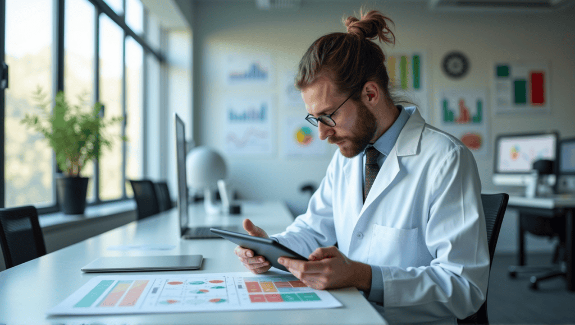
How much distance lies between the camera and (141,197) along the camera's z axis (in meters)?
2.64

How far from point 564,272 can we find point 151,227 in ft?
11.6

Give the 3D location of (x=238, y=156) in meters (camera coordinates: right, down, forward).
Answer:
(-0.55, -0.07, 4.55)

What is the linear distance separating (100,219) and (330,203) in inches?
65.4

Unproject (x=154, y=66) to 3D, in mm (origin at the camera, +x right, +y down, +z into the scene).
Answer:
(-1409, -1016, 4320)

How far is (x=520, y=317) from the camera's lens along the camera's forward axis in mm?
2609

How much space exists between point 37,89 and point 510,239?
4811mm

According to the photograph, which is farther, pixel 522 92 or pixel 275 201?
pixel 522 92

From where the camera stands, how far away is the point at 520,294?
3180 mm

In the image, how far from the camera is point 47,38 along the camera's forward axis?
2416mm

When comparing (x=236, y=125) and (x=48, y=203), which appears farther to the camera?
(x=236, y=125)

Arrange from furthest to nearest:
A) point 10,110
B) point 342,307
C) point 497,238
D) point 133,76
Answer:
point 133,76, point 10,110, point 497,238, point 342,307

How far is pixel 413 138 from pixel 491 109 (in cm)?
404

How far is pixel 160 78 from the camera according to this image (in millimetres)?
4379

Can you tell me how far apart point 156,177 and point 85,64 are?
1.70m

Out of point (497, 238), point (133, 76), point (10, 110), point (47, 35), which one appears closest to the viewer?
point (497, 238)

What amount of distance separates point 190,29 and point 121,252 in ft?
11.4

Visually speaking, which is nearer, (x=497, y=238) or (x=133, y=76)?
(x=497, y=238)

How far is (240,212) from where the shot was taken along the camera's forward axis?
266 centimetres

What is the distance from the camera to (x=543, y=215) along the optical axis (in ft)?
11.6

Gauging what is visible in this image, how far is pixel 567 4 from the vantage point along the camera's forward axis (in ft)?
14.3

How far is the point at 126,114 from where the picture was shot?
3.55 meters

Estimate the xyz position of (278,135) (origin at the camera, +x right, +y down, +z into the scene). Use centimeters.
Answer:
(-10, -30, 454)
